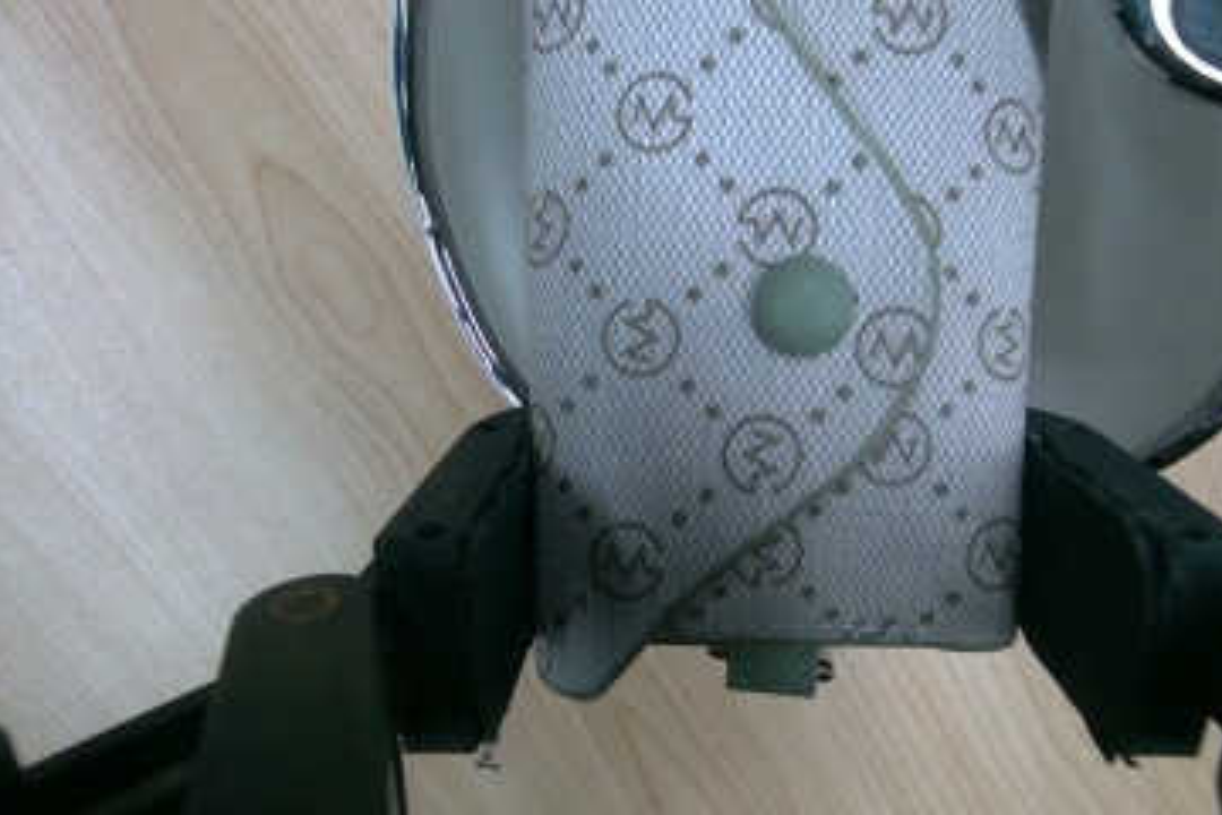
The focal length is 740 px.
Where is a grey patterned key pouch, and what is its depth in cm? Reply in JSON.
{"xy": [782, 154], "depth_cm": 7.7}
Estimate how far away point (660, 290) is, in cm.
7.9
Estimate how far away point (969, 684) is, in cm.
22.5
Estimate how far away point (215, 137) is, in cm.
16.4
